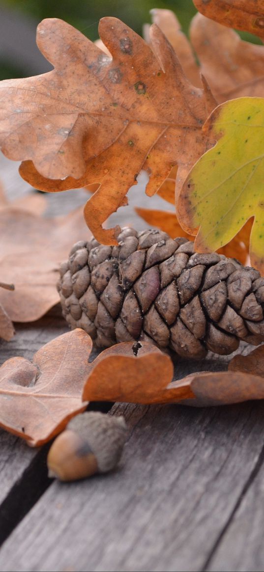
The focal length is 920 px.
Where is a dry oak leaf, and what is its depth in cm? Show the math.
Pixel: (177, 230)
Endpoints: (135, 207), (248, 250)
Span in the image = sqrt((248 - 135)**2 + (250 - 207)**2) = 121 px
Physical span ~ 3.9 cm
Depth = focal length * physical span / span in the image = 920 * 3.9 / 121 = 29.7 cm
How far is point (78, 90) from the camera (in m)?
0.258
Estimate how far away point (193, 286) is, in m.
0.250
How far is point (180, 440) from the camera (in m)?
0.229
